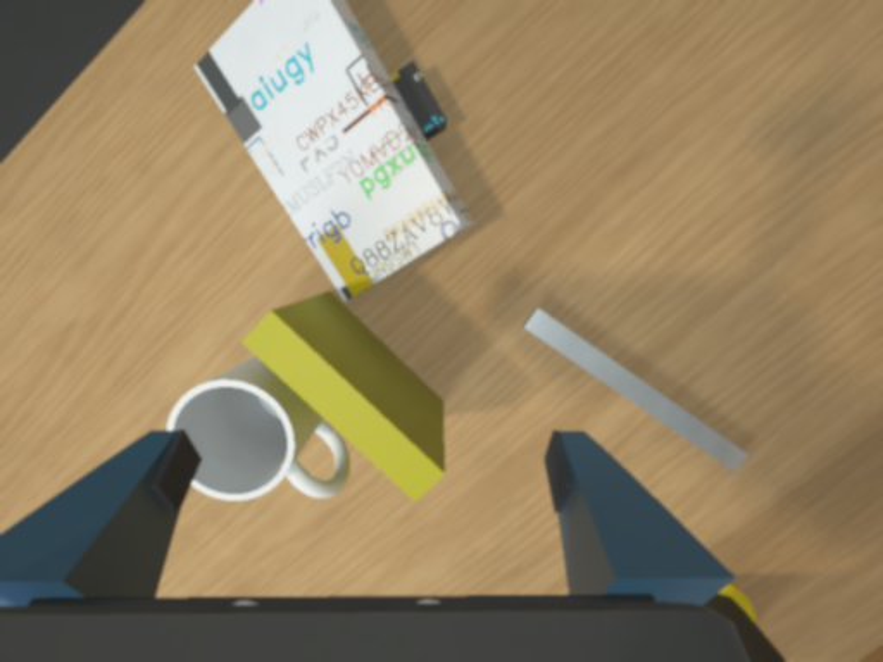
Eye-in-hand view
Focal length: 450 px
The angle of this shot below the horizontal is 80°.
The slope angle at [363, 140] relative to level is 18°.
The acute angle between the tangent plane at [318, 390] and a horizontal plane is 0°.
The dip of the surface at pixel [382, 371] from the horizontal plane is 90°.
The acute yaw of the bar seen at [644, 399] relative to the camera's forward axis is 55°.
